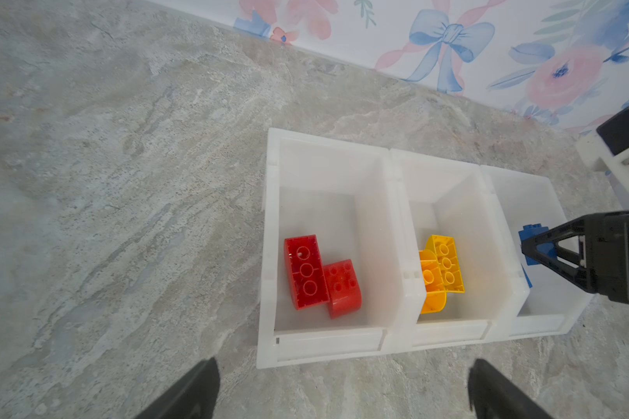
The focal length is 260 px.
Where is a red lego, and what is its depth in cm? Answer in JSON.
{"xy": [308, 288], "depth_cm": 25.1}
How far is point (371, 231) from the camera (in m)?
0.27
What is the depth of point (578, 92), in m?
0.54
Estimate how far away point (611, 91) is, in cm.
54.8
